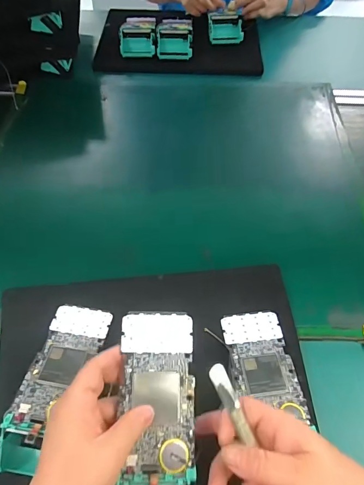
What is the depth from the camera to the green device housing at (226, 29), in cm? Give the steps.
Edges: (208, 33), (244, 33)
Real size across the line of sight ≈ 7.6 cm
Size in the image = 244 - 208 = 36 px
Focal length ≈ 340 px
Depth = focal length · real size / size in the image = 340 · 7.6 / 36 = 71.8 cm
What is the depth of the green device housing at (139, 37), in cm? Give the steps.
Edges: (137, 17), (137, 58)
Real size across the line of sight ≈ 8.4 cm
Size in the image = 58 - 17 = 41 px
Depth = focal length · real size / size in the image = 340 · 8.4 / 41 = 69.7 cm
